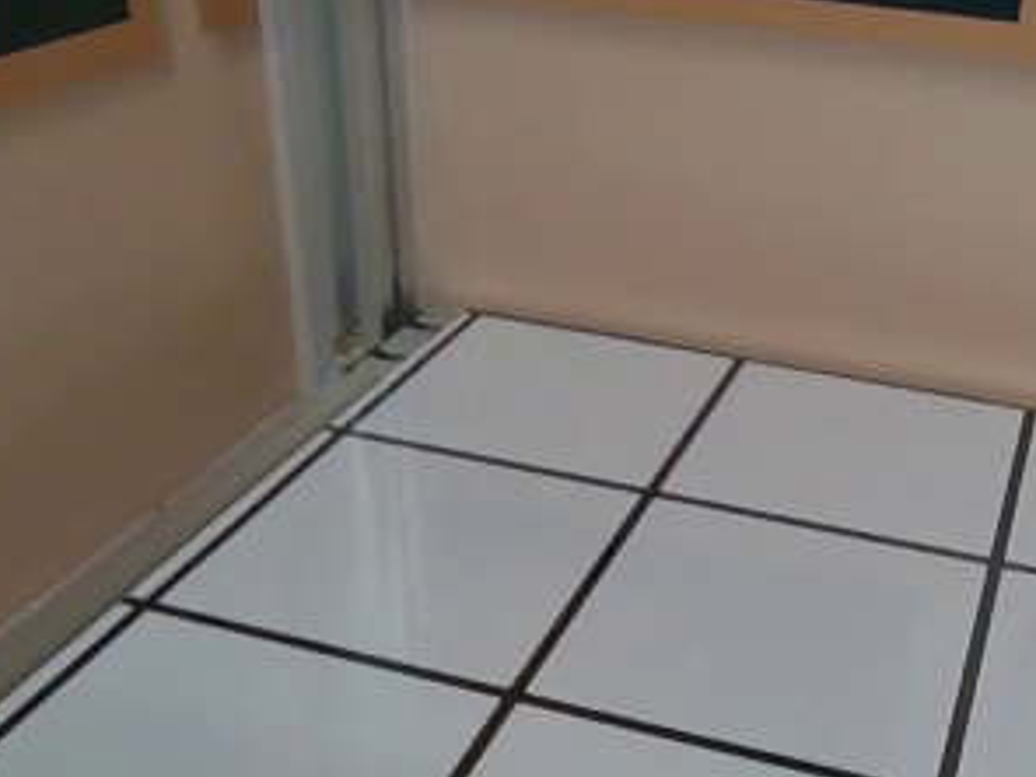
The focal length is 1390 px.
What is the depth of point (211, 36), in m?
0.453
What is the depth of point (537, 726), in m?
0.313
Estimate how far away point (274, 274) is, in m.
0.512
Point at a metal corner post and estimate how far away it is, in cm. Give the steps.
Position in the image: (334, 33)
Edge pixels: (263, 56), (402, 41)
Apparent size = √((402 − 263)² + (56 − 41)²) = 140 px
Physical size ≈ 5.1 cm
Depth = focal length × physical size ÷ apparent size = 1390 × 5.1 ÷ 140 = 50.6 cm
